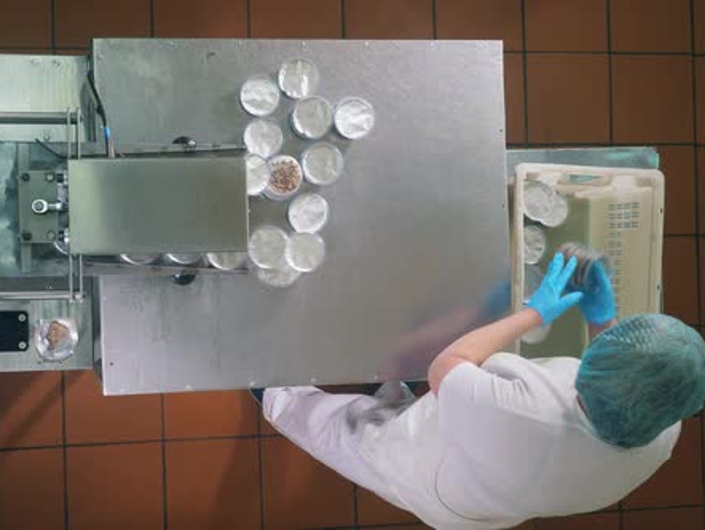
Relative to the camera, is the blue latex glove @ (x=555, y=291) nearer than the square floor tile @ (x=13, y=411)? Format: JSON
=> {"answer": true}
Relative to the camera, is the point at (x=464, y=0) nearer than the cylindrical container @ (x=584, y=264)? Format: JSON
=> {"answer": false}
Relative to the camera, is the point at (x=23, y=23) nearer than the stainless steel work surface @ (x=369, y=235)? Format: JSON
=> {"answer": false}
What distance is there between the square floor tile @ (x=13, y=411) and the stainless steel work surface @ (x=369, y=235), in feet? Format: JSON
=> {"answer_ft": 4.3}
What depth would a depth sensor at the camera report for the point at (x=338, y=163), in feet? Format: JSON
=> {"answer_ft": 5.7}
